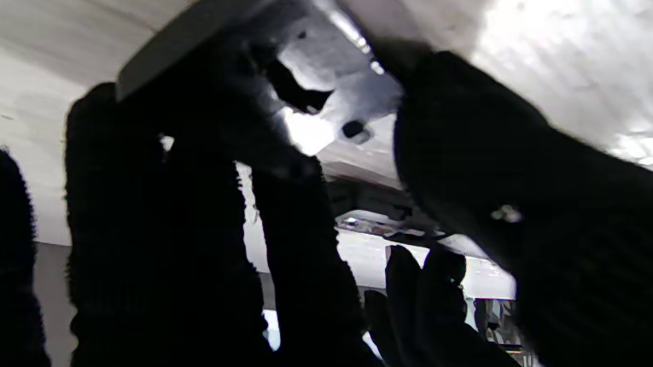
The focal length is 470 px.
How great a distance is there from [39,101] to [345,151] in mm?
84

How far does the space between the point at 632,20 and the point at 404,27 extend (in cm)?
3.3

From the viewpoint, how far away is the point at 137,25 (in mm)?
73

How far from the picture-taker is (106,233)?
0.241 ft

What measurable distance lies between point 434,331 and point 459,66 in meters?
0.169

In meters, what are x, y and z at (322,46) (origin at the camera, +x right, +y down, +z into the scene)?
(-0.001, -0.021, 0.072)

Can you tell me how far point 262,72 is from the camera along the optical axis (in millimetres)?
75

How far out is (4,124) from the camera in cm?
11.9

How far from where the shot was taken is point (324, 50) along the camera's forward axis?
7.3cm

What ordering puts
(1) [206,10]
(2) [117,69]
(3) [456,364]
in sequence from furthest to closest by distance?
(3) [456,364] > (2) [117,69] > (1) [206,10]

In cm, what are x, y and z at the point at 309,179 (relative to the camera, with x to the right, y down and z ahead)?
(-0.4, -0.1, 10.9)

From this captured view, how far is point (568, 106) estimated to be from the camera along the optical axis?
0.108 metres

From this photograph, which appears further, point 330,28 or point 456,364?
point 456,364

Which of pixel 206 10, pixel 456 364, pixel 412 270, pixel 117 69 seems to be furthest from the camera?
pixel 412 270

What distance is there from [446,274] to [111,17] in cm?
20.5

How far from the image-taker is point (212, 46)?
6.8 cm

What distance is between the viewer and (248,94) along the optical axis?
0.079m

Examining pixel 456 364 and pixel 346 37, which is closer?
pixel 346 37

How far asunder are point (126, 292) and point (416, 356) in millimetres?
187

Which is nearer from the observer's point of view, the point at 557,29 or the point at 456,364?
the point at 557,29

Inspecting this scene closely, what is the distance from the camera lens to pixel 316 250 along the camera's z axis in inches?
4.22

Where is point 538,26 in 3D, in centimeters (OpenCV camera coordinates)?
(3.2, -2.5, 7.8)

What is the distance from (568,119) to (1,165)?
123mm
